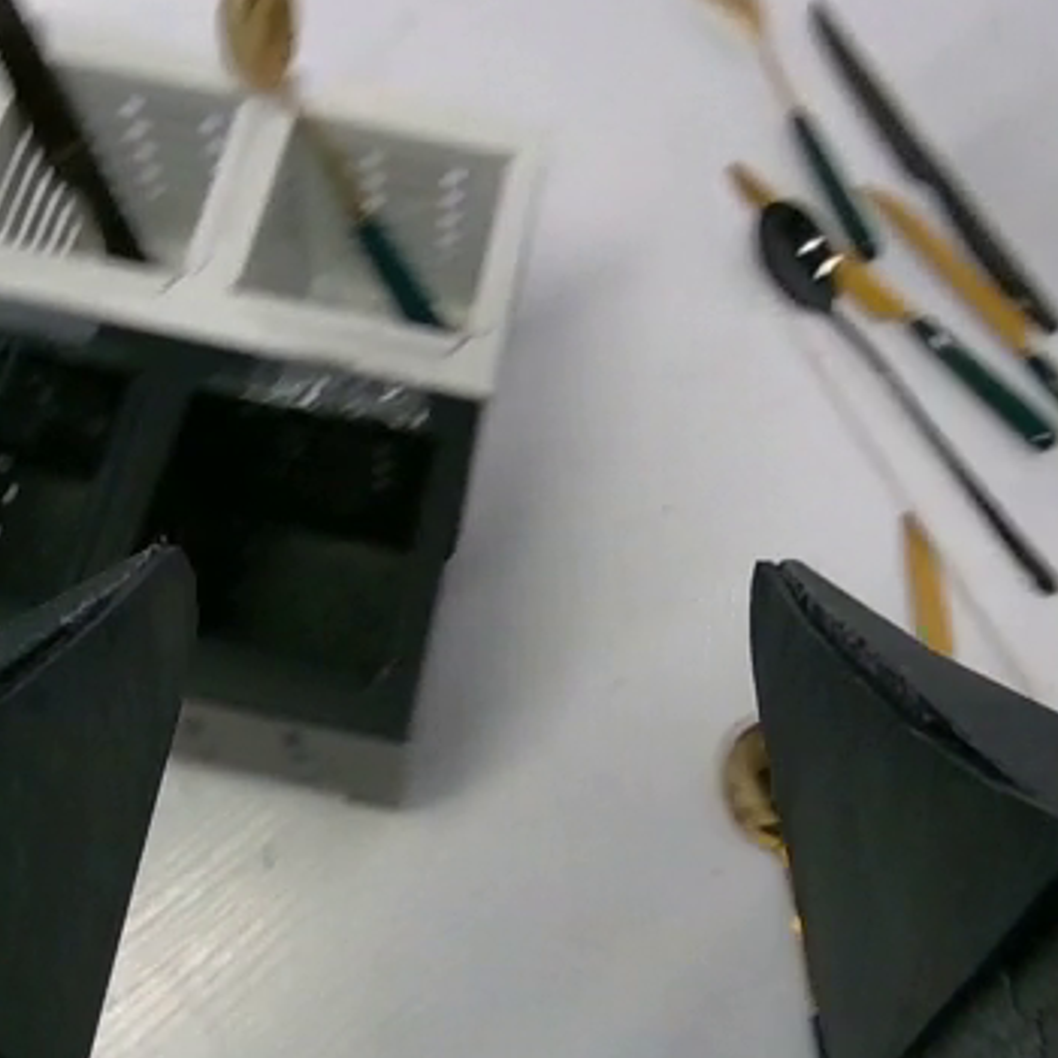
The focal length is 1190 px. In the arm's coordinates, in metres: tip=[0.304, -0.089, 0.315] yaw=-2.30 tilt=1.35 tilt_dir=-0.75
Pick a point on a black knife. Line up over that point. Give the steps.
Black knife: pixel (43, 101)
Going straight down, the gripper lands at: (423, 876)
Error right in the image ≈ -0.140 m
Error up in the image ≈ 0.225 m
Image right, in the arm's axes = (cos(yaw), sin(yaw)) = (cos(-2.30), sin(-2.30)) = (-0.666, -0.746)
Image up, in the arm's axes = (-sin(yaw), cos(yaw)) = (0.746, -0.666)
Move = error right × image right + error up × image up = -0.140 × (-0.666, -0.746) + 0.225 × (0.746, -0.666) = (0.261, -0.045) m
New position = tip + move = (0.304, -0.089) + (0.261, -0.045) = (0.565, -0.134) m
Length of the move = √(0.261² + (-0.045)²) = 0.265 m
Lined up before moving (within 0.02 m)? 0.265 ≥ 0.02, so no
